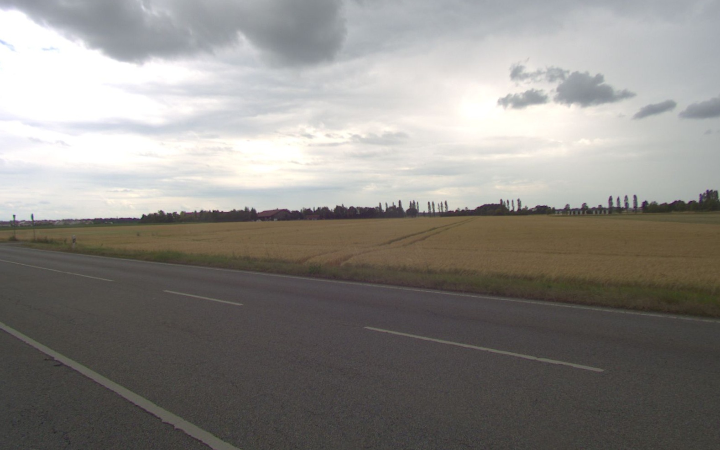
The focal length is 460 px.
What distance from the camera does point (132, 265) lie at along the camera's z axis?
1798 centimetres

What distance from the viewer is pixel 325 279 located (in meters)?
12.7

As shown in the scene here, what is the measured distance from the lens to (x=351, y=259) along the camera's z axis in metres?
21.5

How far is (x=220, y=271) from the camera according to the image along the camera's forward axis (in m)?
15.4

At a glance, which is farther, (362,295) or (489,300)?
(362,295)

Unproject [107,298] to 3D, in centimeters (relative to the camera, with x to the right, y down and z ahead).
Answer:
(-535, 150, 935)

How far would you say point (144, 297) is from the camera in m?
9.52

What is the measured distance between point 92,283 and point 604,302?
1228cm

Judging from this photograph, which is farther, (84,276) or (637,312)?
(84,276)

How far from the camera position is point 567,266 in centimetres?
1448

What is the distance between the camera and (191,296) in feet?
31.8

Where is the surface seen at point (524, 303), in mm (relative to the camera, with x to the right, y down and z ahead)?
(3088, 1432, 8824)

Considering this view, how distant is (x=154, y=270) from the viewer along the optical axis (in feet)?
51.1

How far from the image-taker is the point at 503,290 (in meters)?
9.88

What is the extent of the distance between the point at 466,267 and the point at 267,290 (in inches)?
290

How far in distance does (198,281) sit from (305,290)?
361 cm

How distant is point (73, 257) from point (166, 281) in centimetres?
1473

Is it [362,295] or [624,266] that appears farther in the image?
[624,266]

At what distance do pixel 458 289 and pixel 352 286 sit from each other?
8.24 feet

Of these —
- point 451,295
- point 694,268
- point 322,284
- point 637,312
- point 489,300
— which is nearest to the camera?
point 637,312

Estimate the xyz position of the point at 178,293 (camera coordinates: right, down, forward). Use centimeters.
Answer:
(-413, 151, 1014)

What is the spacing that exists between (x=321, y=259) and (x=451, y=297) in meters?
10.5

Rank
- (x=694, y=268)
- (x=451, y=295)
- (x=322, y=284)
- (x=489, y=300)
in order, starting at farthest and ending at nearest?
1. (x=694, y=268)
2. (x=322, y=284)
3. (x=451, y=295)
4. (x=489, y=300)
